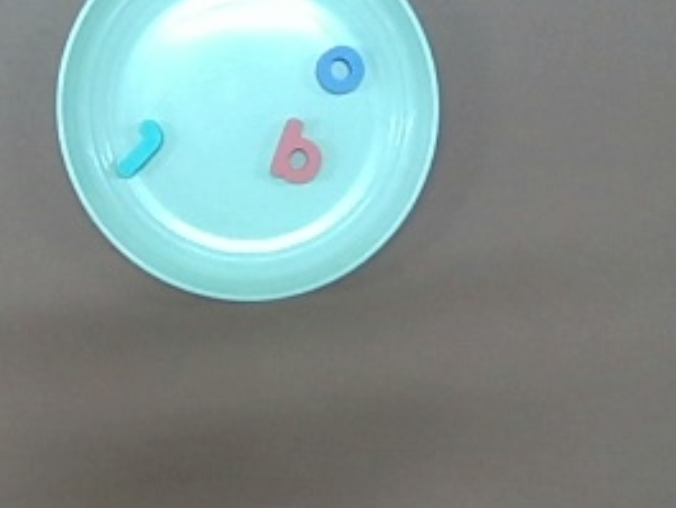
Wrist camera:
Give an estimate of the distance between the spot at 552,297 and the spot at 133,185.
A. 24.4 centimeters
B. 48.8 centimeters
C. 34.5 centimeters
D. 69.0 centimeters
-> A
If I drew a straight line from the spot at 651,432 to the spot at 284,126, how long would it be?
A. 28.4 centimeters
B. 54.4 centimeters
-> A
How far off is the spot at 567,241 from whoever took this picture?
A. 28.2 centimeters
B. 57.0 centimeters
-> B
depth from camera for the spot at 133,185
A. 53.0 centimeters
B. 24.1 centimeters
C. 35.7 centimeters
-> A
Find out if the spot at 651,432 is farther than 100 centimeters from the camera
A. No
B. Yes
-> A
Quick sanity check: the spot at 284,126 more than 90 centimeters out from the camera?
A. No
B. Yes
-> A
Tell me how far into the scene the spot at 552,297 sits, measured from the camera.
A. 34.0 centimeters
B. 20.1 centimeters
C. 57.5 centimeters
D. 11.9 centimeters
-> C
